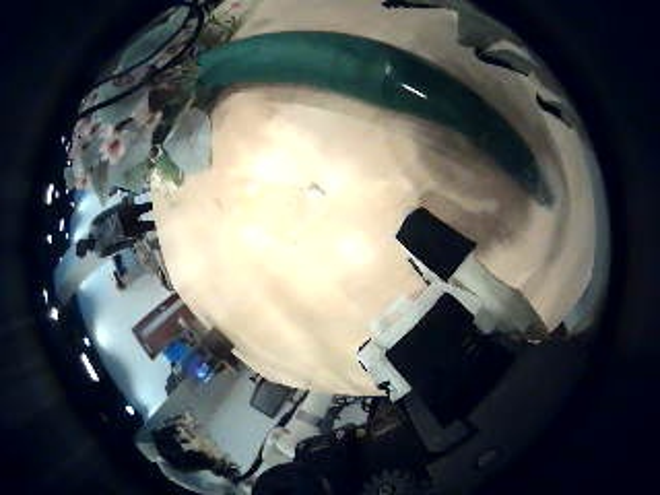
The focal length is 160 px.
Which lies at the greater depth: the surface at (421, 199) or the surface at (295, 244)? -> It's the surface at (295, 244).
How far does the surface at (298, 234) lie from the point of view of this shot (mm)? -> Maybe 129 mm.
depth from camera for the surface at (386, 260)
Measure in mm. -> That's 109 mm.
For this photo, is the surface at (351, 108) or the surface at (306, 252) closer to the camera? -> The surface at (351, 108), it seems.
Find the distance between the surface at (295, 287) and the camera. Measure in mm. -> 161 mm or so.
